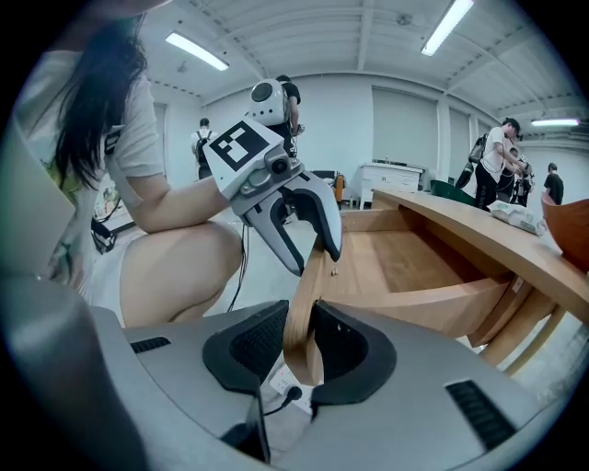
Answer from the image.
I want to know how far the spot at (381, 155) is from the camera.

The spot at (381, 155) sits about 235.6 cm away.

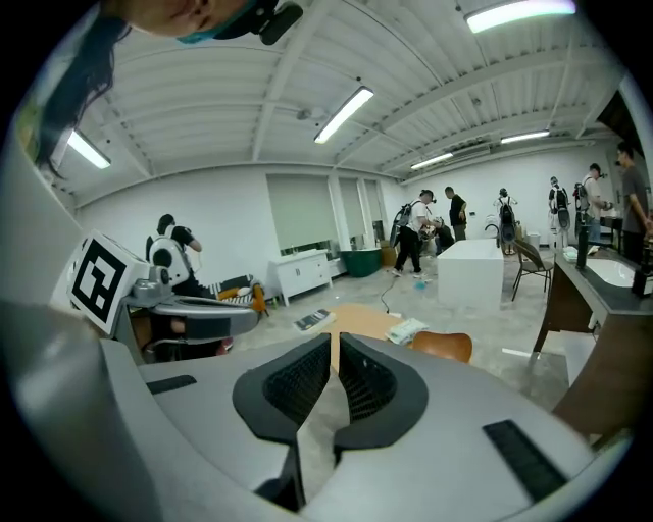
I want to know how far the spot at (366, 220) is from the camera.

The spot at (366, 220) sits about 438.6 cm away.

